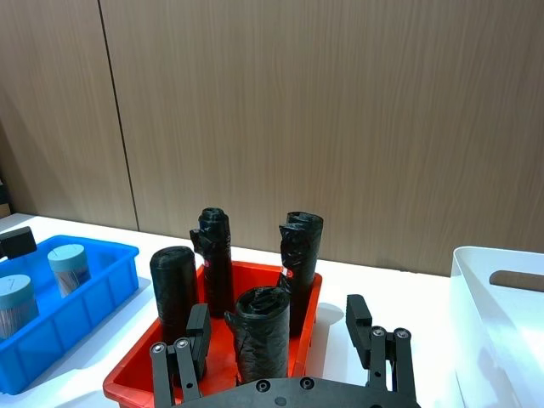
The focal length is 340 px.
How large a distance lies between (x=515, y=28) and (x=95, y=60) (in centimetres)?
69.1

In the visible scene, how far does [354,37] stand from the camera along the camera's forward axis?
0.495 m

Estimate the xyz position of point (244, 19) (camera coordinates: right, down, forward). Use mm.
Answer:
(-42, -298, 535)

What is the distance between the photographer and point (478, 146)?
493mm

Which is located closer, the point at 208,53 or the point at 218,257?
the point at 218,257

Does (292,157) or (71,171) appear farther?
(71,171)

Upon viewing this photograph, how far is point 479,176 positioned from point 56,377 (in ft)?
2.083

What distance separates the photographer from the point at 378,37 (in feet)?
1.593

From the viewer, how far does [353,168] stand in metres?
0.565

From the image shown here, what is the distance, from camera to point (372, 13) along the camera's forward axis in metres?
0.477

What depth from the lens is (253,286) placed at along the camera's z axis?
0.497 m

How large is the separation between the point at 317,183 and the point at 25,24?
652mm

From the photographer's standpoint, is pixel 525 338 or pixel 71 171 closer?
pixel 525 338

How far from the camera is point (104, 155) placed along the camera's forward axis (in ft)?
2.342

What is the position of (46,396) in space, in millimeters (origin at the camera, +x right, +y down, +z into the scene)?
(-250, 215, 371)

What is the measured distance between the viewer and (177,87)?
2.012 ft

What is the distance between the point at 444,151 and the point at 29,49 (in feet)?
2.650

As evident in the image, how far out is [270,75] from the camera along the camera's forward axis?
55.4cm

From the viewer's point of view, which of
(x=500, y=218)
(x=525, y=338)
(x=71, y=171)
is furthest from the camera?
(x=71, y=171)

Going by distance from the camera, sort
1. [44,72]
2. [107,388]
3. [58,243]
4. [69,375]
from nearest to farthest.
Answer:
[107,388], [69,375], [58,243], [44,72]

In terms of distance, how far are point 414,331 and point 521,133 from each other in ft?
1.045

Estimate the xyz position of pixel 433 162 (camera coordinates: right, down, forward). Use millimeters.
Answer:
(254, -65, 522)

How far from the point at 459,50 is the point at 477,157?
6.16 inches
